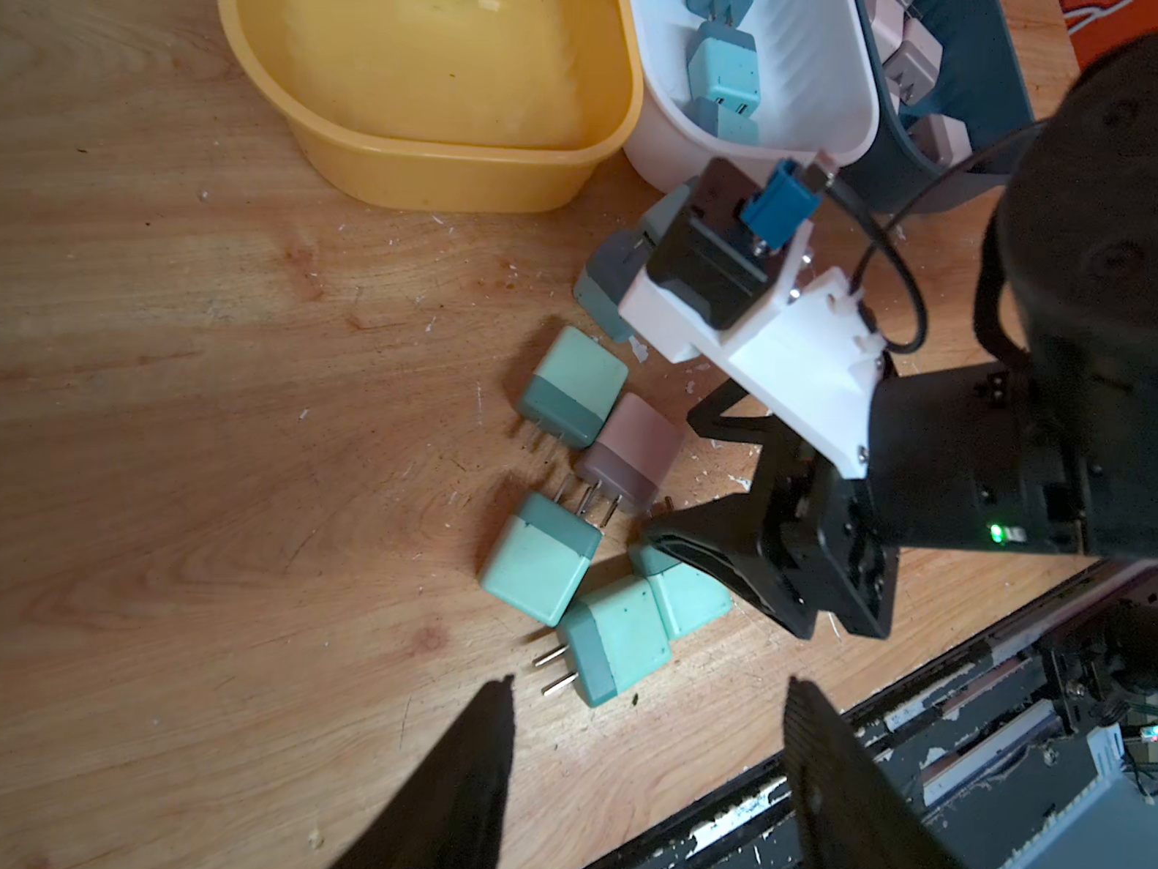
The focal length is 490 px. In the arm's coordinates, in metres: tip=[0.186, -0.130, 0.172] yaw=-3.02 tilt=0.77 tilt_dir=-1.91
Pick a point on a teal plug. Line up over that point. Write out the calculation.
Teal plug: pixel (579, 376)
Spot straight below the gripper: (524, 610)
Error right in the picture: about 0.023 m
Error up in the picture: about 0.102 m
Picture right, in the arm's axes = (cos(yaw), sin(yaw)) = (cos(-3.02), sin(-3.02)) = (-0.993, -0.121)
Picture up, in the arm's axes = (-sin(yaw), cos(yaw)) = (0.121, -0.993)
Move = error right * picture right + error up * picture up = 0.023 * (-0.993, -0.121) + 0.102 * (0.121, -0.993) = (-0.010, -0.104) m
Goal = tip + move = (0.186, -0.130) + (-0.010, -0.104) = (0.176, -0.234) m
Length of the move = sqrt((-0.010)^2 + (-0.104)^2) = 0.104 m
Lined up before moving (within 0.02 m)? 0.104 >= 0.02, so no
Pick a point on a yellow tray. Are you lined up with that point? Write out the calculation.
Yellow tray: pixel (448, 105)
Spot straight below the gripper: (524, 610)
Error right in the picture: about -0.047 m
Error up in the picture: about 0.240 m
Picture right, in the arm's axes = (cos(yaw), sin(yaw)) = (cos(-3.02), sin(-3.02)) = (-0.993, -0.121)
Picture up, in the arm's axes = (-sin(yaw), cos(yaw)) = (0.121, -0.993)
Move = error right * picture right + error up * picture up = -0.047 * (-0.993, -0.121) + 0.240 * (0.121, -0.993) = (0.076, -0.233) m
Goal = tip + move = (0.186, -0.130) + (0.076, -0.233) = (0.262, -0.363) m
Length of the move = sqrt(0.076^2 + (-0.233)^2) = 0.245 m
Lined up (within 0.02 m)? 0.245 >= 0.02, so no
